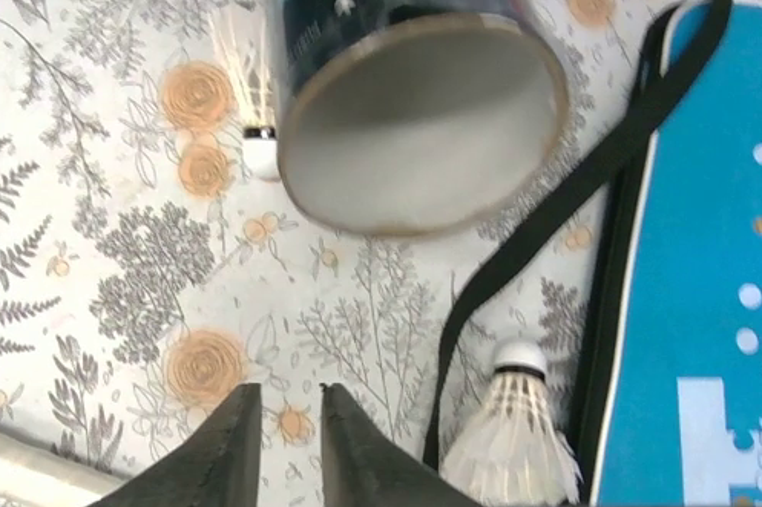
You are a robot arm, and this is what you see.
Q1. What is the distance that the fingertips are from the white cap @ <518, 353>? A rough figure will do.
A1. 9 inches.

